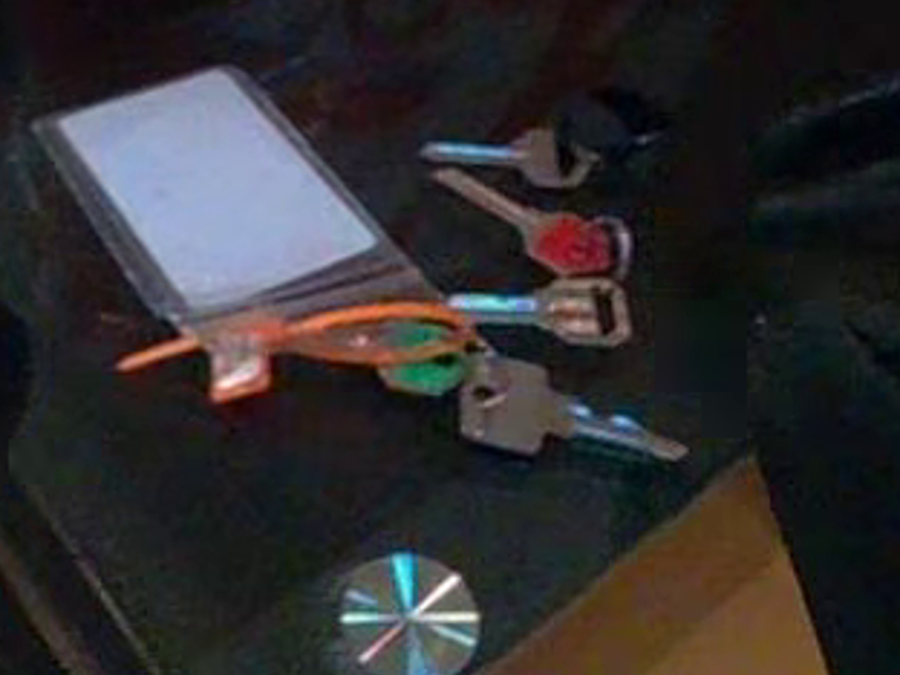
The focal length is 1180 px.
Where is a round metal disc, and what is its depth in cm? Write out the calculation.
Pixel: (411, 621)
Edges: (342, 599), (476, 644)
Apparent size = √((476 - 342)² + (644 - 599)²) = 141 px
Physical size ≈ 3.2 cm
Depth = focal length × physical size / apparent size = 1180 × 3.2 / 141 = 26.8 cm
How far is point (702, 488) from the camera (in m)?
0.287
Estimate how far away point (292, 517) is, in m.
0.274
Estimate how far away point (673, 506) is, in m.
0.284
